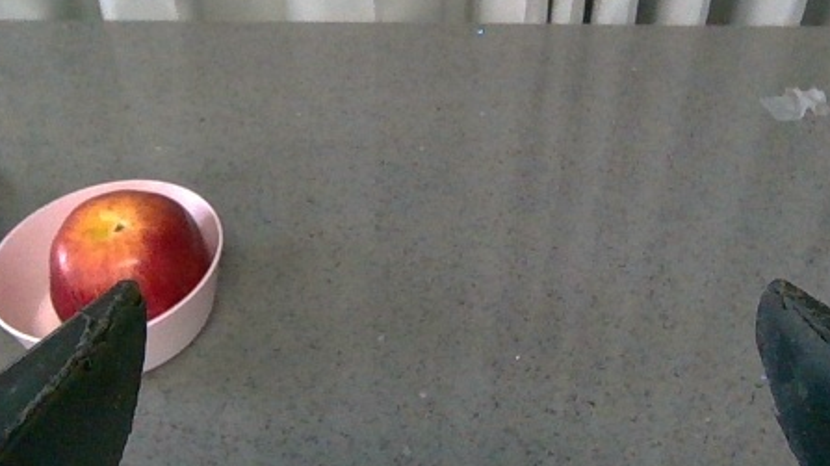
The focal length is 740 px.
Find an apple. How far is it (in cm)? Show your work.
Pixel: (127, 233)
Endpoints: (50, 256), (208, 252)
Span in the image = √((208 − 50)² + (256 − 252)²) = 158 px
Physical span ≈ 7.6 cm
Distance = focal length × physical span / span in the image = 740 × 7.6 / 158 = 35.6 cm
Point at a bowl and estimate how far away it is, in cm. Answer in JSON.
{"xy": [15, 294], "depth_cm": 38.6}
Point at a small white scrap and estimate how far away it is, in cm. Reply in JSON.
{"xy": [791, 106], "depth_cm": 59.3}
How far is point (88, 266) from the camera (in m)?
0.352
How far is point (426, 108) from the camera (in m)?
0.595
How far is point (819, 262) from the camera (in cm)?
43.9
